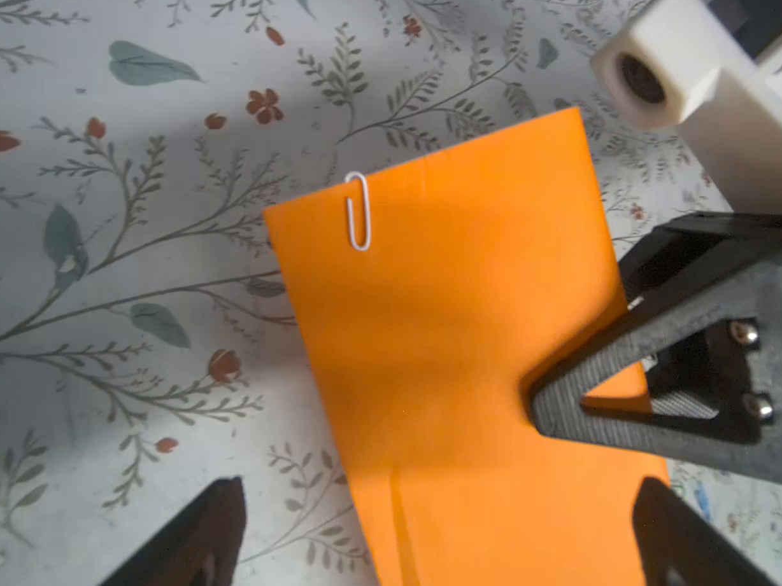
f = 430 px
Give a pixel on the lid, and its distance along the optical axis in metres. can't see any lid
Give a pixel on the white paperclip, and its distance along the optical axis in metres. [358, 212], 0.130 m
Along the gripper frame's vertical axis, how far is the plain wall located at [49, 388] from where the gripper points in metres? plain wall not visible
